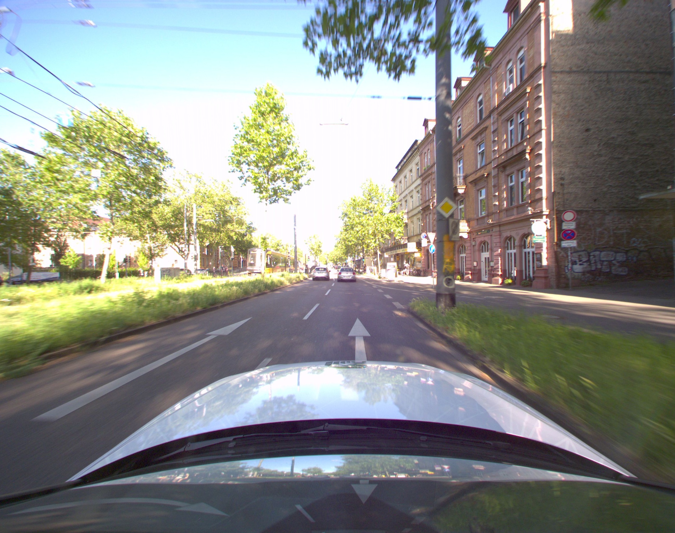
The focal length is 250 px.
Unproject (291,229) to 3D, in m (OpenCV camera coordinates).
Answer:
(-6.12, -4.22, 30.53)

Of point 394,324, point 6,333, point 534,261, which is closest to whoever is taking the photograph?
point 6,333

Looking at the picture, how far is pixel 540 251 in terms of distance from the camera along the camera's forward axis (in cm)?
1441

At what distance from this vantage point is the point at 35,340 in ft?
13.5

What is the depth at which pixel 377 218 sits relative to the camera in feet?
95.7

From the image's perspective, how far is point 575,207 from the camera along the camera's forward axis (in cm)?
1378

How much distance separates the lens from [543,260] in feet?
46.5

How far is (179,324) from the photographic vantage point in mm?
6554

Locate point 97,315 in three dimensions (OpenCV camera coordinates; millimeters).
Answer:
(-5100, 1041, 5250)

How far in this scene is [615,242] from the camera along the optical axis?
45.4ft

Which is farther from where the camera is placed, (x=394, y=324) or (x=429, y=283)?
(x=429, y=283)

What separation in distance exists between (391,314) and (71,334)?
7230 mm

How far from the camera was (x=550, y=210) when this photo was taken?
1388 centimetres

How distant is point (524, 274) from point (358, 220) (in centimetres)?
2344

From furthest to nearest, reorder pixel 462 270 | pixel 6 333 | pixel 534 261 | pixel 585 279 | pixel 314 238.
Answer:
pixel 314 238, pixel 462 270, pixel 534 261, pixel 585 279, pixel 6 333

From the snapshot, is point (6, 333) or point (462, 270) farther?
point (462, 270)

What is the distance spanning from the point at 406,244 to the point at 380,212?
17.6 feet

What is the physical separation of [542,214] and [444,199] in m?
11.5

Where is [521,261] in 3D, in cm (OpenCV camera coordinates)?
(1142, -23, 1611)

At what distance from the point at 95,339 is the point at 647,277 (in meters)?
23.3

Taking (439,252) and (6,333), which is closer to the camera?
(6,333)

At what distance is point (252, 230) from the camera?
229 feet

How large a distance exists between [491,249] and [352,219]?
62.1ft
